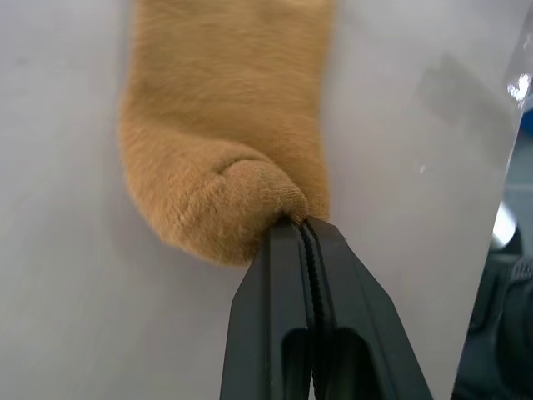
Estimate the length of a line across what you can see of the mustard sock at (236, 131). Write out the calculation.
Physical size: about 7.4 cm
Opposite edges: (120, 129), (319, 133)
Size in the image = sqrt((319 - 120)^2 + (133 - 129)^2) = 199 px
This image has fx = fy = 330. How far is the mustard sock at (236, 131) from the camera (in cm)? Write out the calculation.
Depth = focal length * physical size / size in the image = 330 * 7.4 / 199 = 12.3 cm
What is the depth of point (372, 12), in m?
0.185
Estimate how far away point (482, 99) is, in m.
0.200
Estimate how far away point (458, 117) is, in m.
0.186
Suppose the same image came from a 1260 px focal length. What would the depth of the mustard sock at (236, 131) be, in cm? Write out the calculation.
Depth = focal length * physical size / size in the image = 1260 * 7.4 / 199 = 46.9 cm
